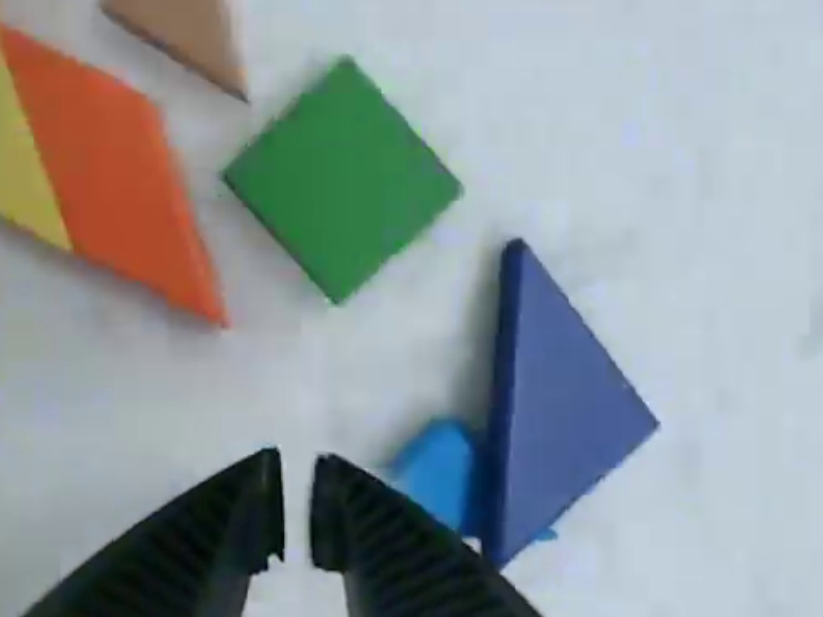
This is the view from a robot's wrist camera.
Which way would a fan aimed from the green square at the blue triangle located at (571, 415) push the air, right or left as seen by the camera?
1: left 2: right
2: right

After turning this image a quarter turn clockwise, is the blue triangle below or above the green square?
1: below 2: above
1: below

